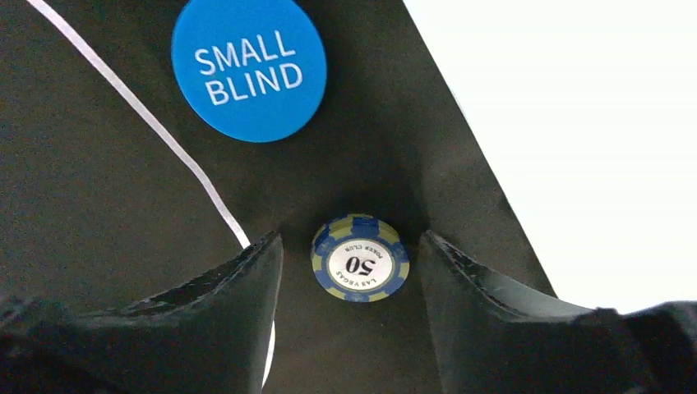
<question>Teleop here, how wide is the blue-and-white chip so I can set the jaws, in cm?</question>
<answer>3.8</answer>
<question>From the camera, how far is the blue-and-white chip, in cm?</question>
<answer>14.3</answer>
